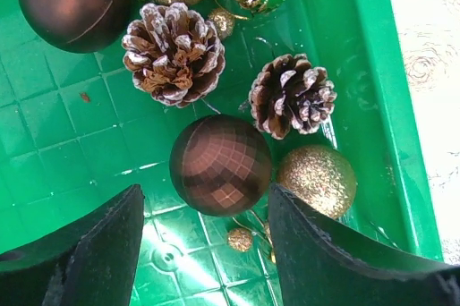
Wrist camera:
Prompt: What would you say the width of the copper ball ornament at (220, 159) is in centimeters?
Response: 4.5 centimeters

Prompt: Quick check: width of the pinecone at (174, 60) in centimeters?
Response: 4.5 centimeters

Prompt: depth of the pinecone at (174, 60)
(in centimeters)
Response: 14.5 centimeters

Prompt: Find the distance between the copper ball ornament at (220, 159) and the pinecone at (174, 60). (in centimeters)
Response: 4.5 centimeters

